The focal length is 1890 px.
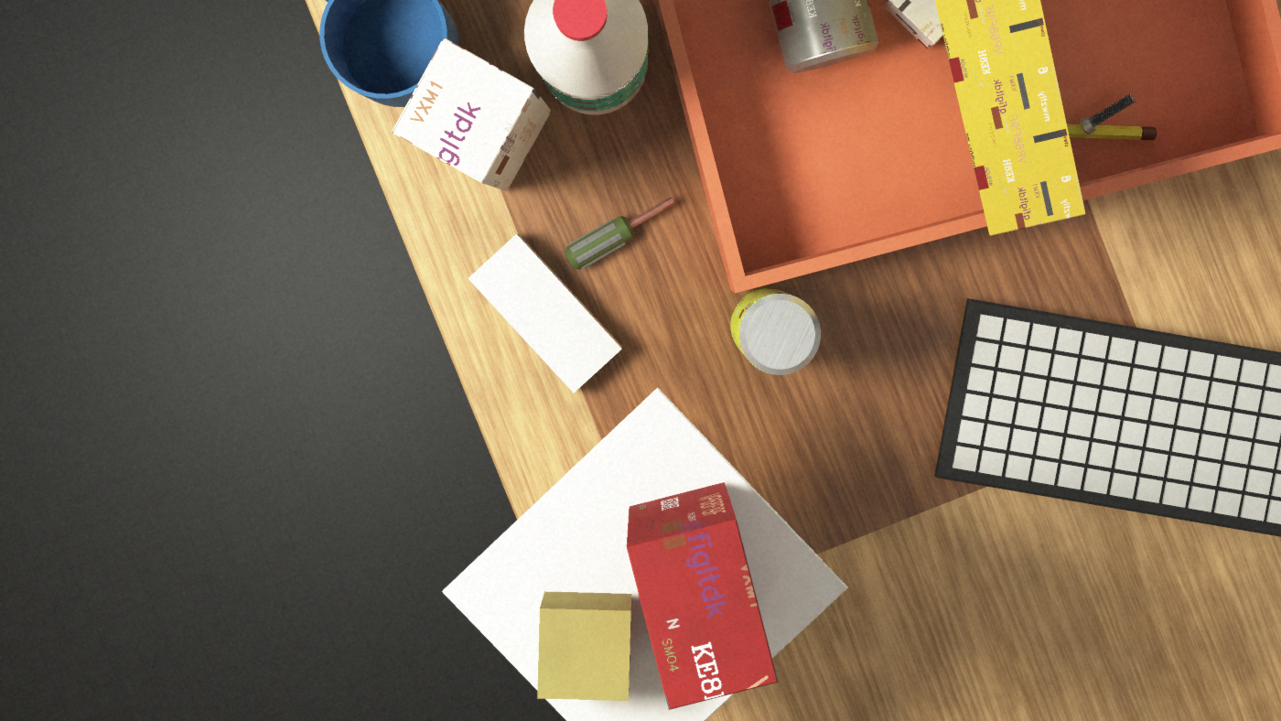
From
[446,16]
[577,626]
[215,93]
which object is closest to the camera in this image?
[577,626]

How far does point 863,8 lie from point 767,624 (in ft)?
1.389

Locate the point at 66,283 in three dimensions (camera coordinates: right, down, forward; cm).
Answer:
(-69.9, -9.4, 230.0)

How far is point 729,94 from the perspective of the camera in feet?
4.403

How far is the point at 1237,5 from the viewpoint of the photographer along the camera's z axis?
51.78 inches

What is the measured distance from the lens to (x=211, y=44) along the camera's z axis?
2281 mm

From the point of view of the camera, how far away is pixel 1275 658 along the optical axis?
53.98 inches

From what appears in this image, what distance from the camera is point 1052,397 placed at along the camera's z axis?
1.342 metres

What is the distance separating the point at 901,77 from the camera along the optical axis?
1341 millimetres

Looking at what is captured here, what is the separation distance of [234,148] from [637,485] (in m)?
1.256

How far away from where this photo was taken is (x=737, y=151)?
134.5 cm

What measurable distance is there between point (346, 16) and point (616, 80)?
0.264m

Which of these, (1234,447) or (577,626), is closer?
(577,626)

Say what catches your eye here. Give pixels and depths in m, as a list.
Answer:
- screwdriver [608, 237]: 1.333 m
- block [584, 646]: 1.133 m

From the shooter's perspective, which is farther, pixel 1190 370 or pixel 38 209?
pixel 38 209

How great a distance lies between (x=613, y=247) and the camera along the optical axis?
1.337 m

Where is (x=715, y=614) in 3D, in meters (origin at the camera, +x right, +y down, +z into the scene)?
(0.041, 0.138, 1.027)

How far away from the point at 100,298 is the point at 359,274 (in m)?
0.317
